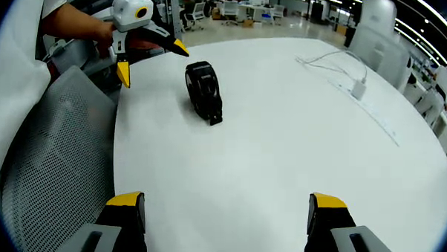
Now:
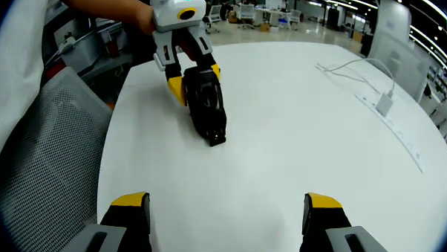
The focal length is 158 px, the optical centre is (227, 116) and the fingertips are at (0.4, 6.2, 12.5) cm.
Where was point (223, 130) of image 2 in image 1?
[219, 112]
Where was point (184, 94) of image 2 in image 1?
[186, 85]
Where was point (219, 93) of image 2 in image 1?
[216, 83]
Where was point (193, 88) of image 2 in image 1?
[195, 79]
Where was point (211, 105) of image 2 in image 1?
[211, 92]
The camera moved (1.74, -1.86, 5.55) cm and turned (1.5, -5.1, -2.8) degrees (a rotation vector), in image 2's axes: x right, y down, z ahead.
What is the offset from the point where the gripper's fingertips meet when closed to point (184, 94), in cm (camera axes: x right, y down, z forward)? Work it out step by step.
Same point in image 1: (186, 85)
Lens distortion: small
With the camera's turn undone = (186, 85) rotated by (-1.5, 5.1, 2.8) degrees = (202, 88)
Parallax in x = 202 - 184 = 18 px
Pixels from centre = 202 - 227 = -25 px
Depth = (focal length × move right - pixels from centre × move ahead) / parallax = (158 × 1.74 - (-25) × 5.55) / 18 = (274.92 - (-138.75)) / 18 = 413.67 / 18 = 23.0 cm
Right of the camera ≈ -6.4 cm
Down from the camera ≈ -3.5 cm
Offset = (right, down, depth) - fingertips = (-6.4, -3.5, 23.0) - (0.4, 6.2, 12.5) = (-6.8, -9.7, 10.5) cm
Would the fingertips close on that exact spot? no
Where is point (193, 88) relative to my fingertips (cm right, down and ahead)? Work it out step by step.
Same point in image 1: (195, 79)
Lens distortion: small
With the camera's turn undone = (195, 79) rotated by (-1.5, 5.1, 2.8) degrees = (211, 83)
Parallax in x = 211 - 193 = 18 px
Pixels from centre = 211 - 227 = -16 px
Depth = (focal length × move right - pixels from centre × move ahead) / parallax = (158 × 1.74 - (-16) × 5.55) / 18 = (274.92 - (-88.8)) / 18 = 363.72 / 18 = 20.2 cm
Right of the camera = (x - centre x) × depth / focal length = (193 - 227) × 20.2 / 158 = -4.3 cm
Down from the camera = (y - centre y) × depth / focal length = (88 - 116) × 20.2 / 158 = -3.6 cm
Offset = (right, down, depth) - fingertips = (-4.3, -3.6, 20.2) - (0.4, 6.2, 12.5) = (-4.7, -9.8, 7.7) cm
Would the fingertips close on that exact spot? no
